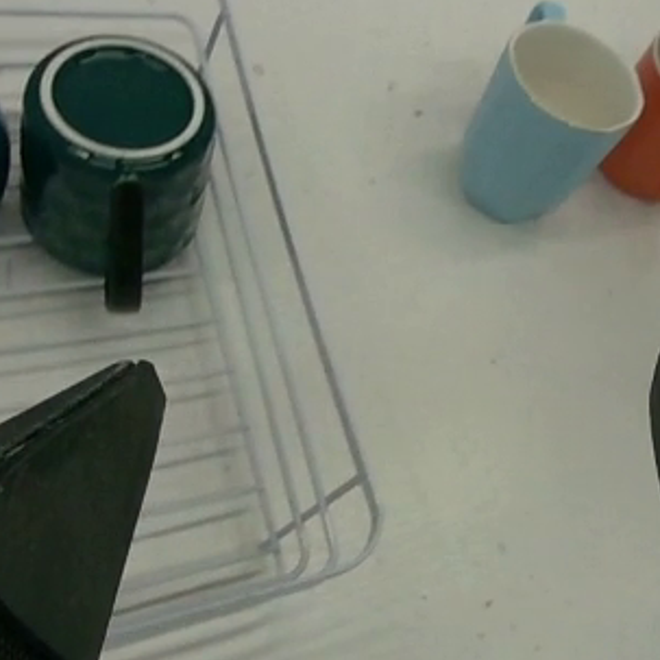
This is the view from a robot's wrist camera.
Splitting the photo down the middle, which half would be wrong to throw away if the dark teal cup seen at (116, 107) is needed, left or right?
left
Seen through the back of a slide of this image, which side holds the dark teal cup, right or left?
right
